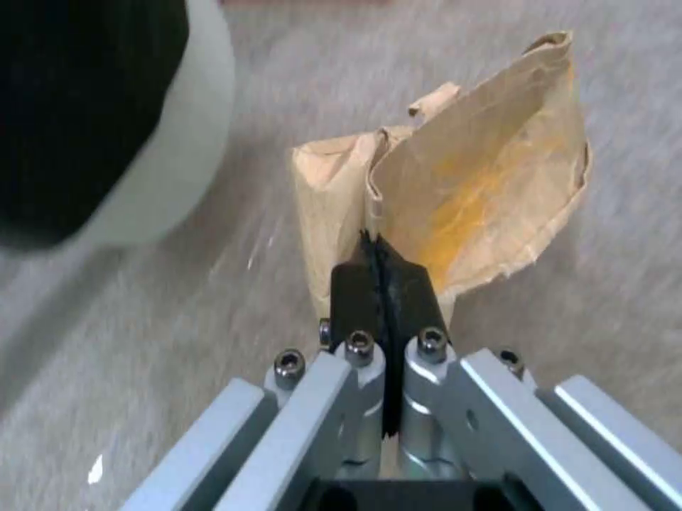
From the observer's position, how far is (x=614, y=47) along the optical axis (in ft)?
1.185

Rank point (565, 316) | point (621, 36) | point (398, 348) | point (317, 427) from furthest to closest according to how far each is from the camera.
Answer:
point (621, 36) → point (565, 316) → point (398, 348) → point (317, 427)

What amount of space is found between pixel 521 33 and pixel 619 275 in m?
0.277

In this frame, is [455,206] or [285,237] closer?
[455,206]

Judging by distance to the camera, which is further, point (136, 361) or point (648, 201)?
point (136, 361)

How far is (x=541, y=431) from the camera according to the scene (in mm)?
64

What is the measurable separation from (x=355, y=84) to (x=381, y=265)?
36.8cm

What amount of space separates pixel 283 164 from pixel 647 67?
378 mm

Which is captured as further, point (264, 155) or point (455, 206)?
point (264, 155)

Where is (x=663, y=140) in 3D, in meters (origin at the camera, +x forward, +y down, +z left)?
(0.288, -0.073, -0.269)

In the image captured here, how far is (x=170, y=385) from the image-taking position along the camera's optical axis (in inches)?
11.37

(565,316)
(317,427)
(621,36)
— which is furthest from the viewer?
(621,36)

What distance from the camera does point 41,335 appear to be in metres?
0.361

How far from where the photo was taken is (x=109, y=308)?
0.355 metres

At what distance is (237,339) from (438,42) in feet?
1.232

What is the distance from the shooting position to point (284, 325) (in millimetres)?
291

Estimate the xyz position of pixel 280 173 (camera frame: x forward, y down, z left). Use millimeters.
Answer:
(397, -72, 71)

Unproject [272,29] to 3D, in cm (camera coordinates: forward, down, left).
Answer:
(61.3, -30.5, 12.5)

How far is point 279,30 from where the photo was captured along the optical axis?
0.601 m

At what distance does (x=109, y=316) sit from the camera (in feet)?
1.146

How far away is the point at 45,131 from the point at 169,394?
0.189m

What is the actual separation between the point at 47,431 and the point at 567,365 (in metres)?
0.412

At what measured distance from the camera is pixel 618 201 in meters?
0.270
